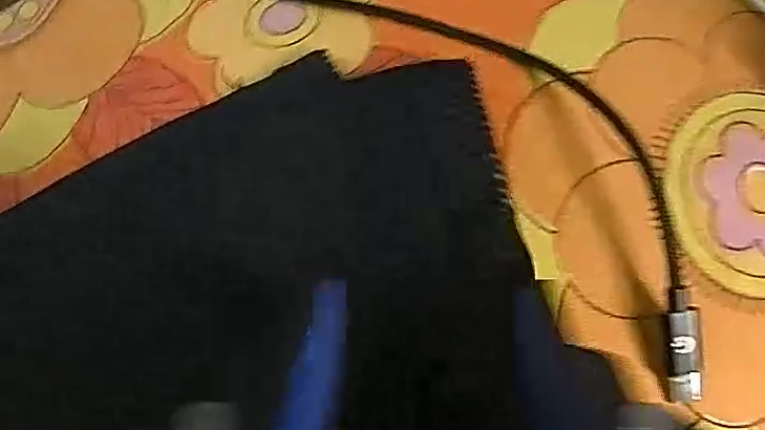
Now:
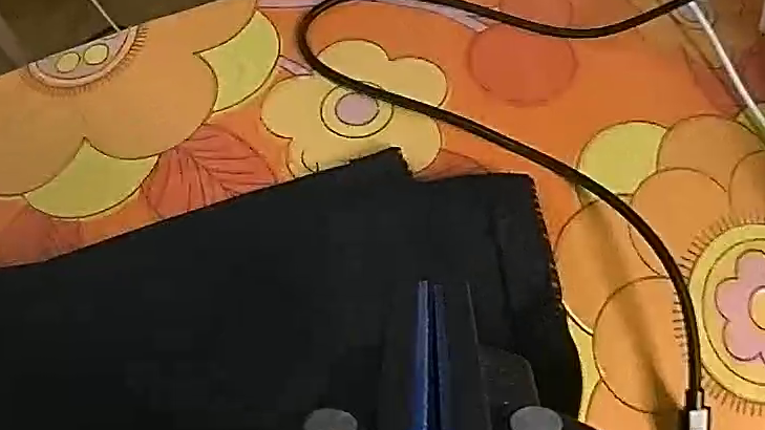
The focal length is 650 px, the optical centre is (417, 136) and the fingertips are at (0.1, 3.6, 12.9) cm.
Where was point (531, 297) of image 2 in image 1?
[473, 193]
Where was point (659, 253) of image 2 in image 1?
[625, 133]
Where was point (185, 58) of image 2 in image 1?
out of view
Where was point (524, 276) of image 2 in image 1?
[464, 171]
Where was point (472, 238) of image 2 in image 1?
[406, 136]
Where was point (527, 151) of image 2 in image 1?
[467, 36]
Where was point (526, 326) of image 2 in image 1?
[466, 227]
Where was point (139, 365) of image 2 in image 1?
[72, 313]
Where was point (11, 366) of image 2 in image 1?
out of view
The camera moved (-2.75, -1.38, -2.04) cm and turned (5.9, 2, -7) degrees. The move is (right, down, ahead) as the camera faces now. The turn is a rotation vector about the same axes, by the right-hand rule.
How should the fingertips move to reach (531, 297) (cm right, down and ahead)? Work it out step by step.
Match in image 1: (473, 193)
Lens distortion: small
Corrected for the turn = (473, 193) rotated by (-5.9, -2, 7) degrees = (439, 266)
Shift in x = 439 − 531 = -92 px
Pixels from centre = 439 − 417 = 22 px
Depth = (focal length × move right − pixels from centre × move ahead) ÷ shift = (650 × (-2.75) − 22 × (-2.04)) ÷ (-92) = (-1787.5 − (-44.88)) ÷ (-92) = -1742.62 ÷ (-92) = 18.9 cm
Right of the camera ≈ 3.4 cm
Down from the camera ≈ 4.9 cm
From the fingertips = (right, down, depth) − fingertips = (3.4, 4.9, 18.9) − (0.1, 3.6, 12.9) = (3.3, 1.3, 6.0) cm
Between the fingers? no
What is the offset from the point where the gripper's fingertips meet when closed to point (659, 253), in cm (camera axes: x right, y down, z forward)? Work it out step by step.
Match in image 1: (625, 133)
Lens distortion: too large to triangulate
Depth by eye ≈ 18.4 cm
Right of the camera ≈ 7.3 cm
Down from the camera ≈ 3.5 cm
From the fingertips = (right, down, depth) − fingertips = (7.3, 3.5, 18.4) − (0.1, 3.6, 12.9) = (7.2, -0.1, 5.5) cm
Between the fingers? no
